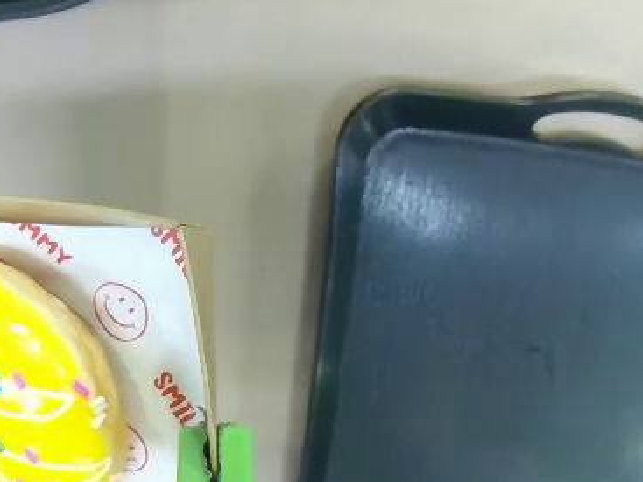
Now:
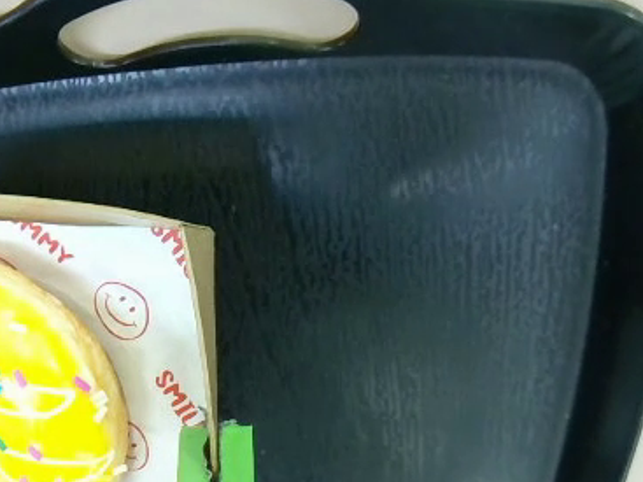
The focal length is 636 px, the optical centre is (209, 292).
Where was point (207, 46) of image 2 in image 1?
[592, 142]
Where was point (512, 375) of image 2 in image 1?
out of view
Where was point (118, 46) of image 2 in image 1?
[548, 130]
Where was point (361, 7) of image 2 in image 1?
out of view
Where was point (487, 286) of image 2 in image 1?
out of view
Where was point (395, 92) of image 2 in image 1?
out of view
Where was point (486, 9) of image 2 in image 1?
out of view
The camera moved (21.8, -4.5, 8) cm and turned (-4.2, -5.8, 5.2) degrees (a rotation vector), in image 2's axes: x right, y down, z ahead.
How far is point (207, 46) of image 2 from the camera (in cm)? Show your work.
Same point in image 1: (592, 142)
Lens distortion: too large to triangulate
Estimated depth ≈ 17.5 cm
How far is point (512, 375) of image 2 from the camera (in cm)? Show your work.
Same point in image 1: out of view, so can't triangulate
Estimated depth ≈ 20.5 cm
